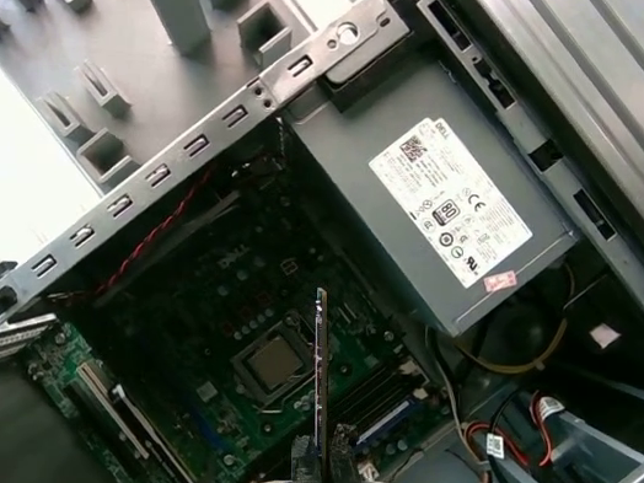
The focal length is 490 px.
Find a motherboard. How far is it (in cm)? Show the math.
Location: (200, 400)
Endpoints: (118, 481), (366, 282)
Size in the image = √((366 − 118)² + (481 − 282)²) = 318 px
True size ≈ 24.6 cm
Depth = focal length × true size ÷ size in the image = 490 × 24.6 ÷ 318 = 37.9 cm
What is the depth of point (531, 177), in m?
0.23
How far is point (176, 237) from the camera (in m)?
0.23
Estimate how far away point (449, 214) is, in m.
0.23
